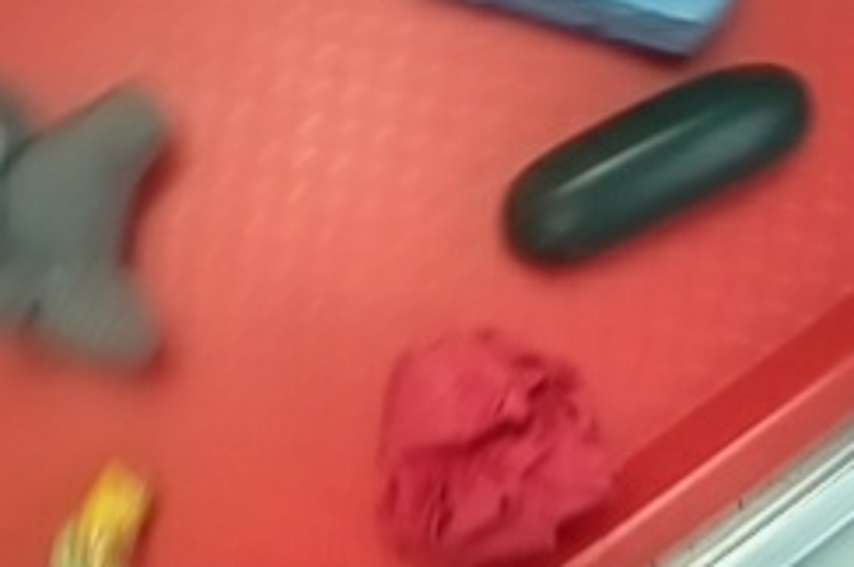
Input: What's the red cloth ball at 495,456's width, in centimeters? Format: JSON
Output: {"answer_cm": 4.5}
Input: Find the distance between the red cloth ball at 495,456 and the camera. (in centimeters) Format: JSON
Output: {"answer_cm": 23.0}
